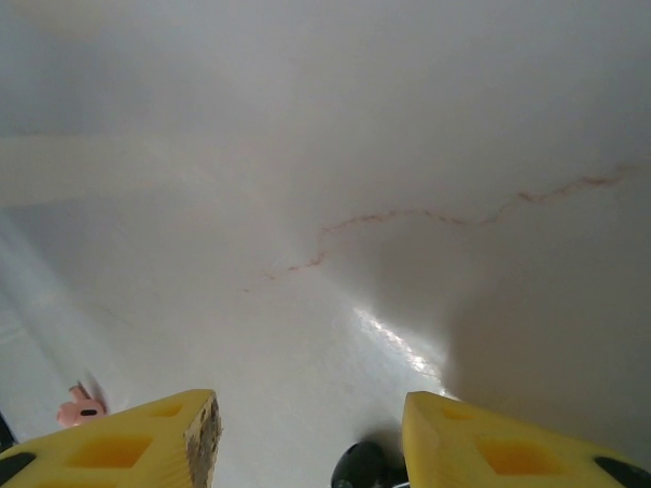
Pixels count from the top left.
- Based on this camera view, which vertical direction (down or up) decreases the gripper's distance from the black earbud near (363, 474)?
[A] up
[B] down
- B
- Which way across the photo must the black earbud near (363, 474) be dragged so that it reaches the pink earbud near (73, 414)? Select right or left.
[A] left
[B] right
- A
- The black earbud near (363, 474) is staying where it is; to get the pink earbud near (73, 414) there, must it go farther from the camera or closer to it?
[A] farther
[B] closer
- B
